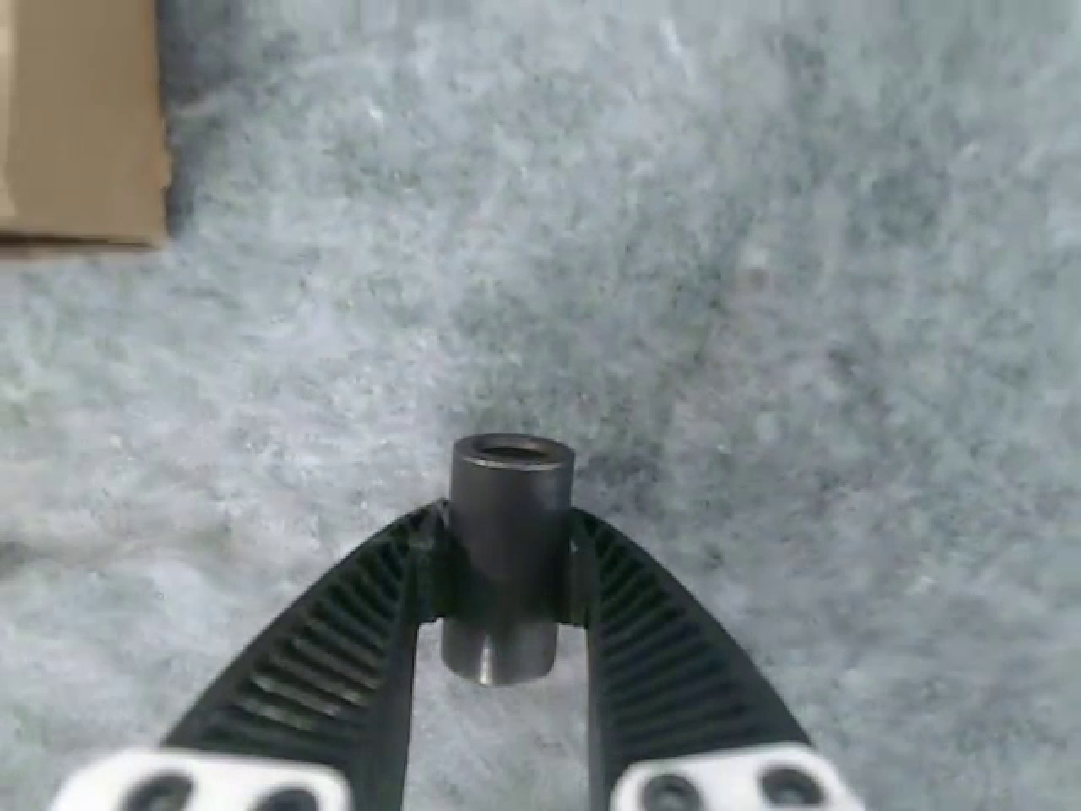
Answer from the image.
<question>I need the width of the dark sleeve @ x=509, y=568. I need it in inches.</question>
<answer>0.7 inches</answer>
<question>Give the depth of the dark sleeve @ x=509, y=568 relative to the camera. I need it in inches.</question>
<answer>4.4 inches</answer>
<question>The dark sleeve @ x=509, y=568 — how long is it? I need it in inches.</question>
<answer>1.5 inches</answer>
